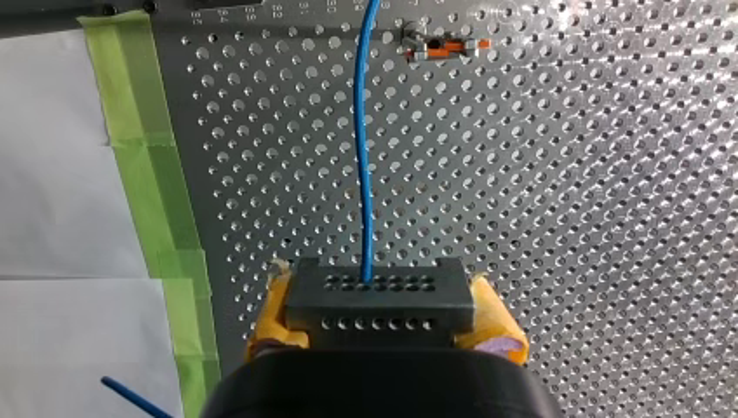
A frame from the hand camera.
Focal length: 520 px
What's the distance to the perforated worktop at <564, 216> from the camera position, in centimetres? Around 45.8 cm.
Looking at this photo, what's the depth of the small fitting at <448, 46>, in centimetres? It's about 24.7 cm away.
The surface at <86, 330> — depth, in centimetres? Estimated at 48.9 cm.
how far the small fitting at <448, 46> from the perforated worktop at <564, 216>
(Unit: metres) Just about 0.261 m.
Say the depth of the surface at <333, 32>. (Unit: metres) Estimated at 0.394 m.
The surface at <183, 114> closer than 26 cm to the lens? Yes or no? No.
